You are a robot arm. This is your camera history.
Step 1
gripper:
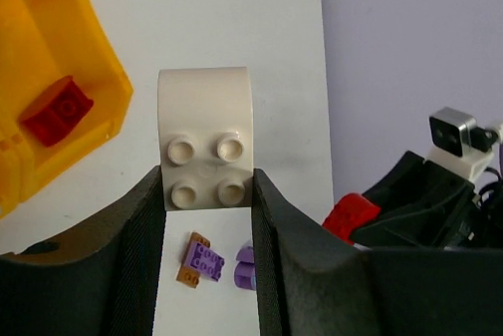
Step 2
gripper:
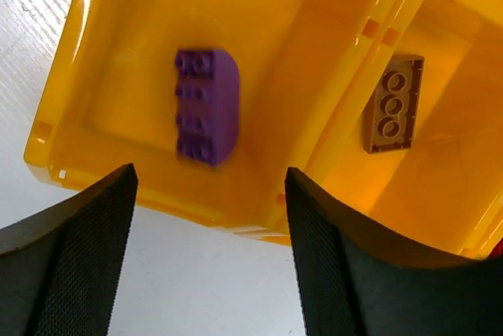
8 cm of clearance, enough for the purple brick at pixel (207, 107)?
yes
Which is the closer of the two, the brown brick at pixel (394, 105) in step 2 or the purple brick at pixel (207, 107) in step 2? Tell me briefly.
Looks like the purple brick.
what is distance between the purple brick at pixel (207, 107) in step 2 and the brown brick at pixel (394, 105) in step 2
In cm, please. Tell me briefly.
Straight line: 12.8 cm.
